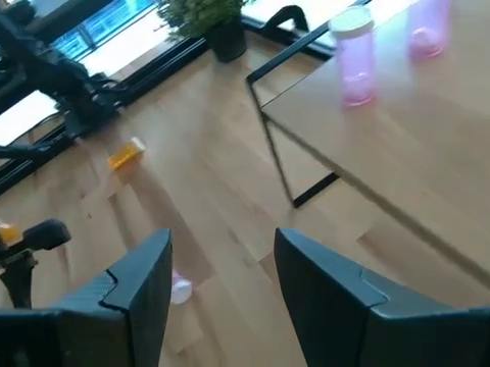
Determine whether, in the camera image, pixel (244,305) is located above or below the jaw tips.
below

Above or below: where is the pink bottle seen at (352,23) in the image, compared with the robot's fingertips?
above

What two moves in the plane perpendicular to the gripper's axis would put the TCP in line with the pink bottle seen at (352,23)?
right: 8.4 cm, up: 7.7 cm

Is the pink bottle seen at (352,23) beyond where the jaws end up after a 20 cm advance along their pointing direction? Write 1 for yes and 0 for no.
0

